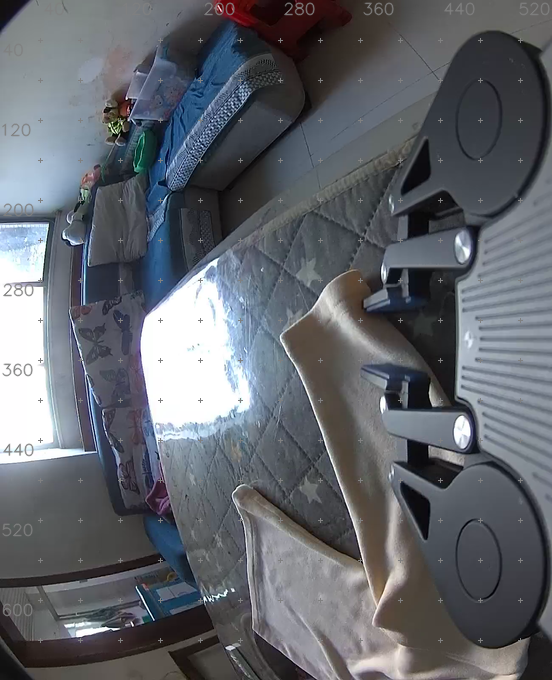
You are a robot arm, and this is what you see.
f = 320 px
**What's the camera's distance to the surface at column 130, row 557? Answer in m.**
1.51

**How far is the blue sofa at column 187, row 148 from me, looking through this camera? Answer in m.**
1.17

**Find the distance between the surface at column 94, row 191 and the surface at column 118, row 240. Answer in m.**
0.52

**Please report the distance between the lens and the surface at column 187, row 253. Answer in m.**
1.39

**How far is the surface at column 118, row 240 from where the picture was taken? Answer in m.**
1.69

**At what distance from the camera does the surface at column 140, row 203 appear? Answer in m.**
1.63

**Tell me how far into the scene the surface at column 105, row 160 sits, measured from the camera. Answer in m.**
1.78

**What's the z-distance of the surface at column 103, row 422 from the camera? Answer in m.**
1.58

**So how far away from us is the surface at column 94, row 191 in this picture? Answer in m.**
1.71

